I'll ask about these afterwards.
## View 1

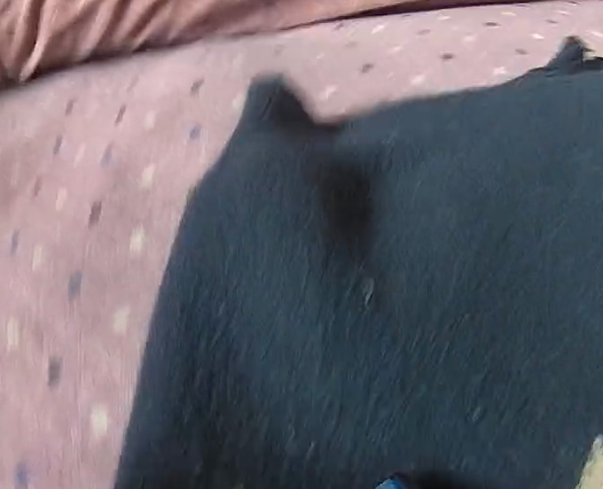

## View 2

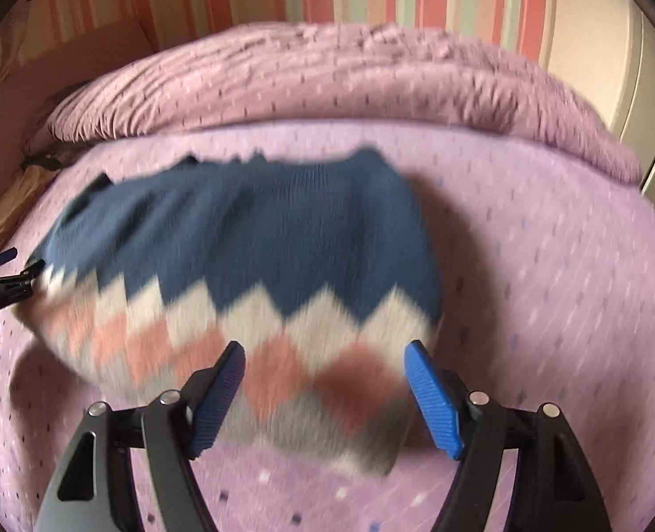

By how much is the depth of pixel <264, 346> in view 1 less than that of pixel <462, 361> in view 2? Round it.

5cm

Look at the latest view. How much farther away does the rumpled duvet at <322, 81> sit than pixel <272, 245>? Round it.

17cm

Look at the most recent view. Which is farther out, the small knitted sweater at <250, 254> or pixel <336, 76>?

pixel <336, 76>

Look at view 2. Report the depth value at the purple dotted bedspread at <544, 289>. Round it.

21cm

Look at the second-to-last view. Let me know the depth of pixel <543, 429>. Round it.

11cm

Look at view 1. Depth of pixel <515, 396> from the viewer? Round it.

12cm

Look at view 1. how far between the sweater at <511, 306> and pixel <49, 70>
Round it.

47cm

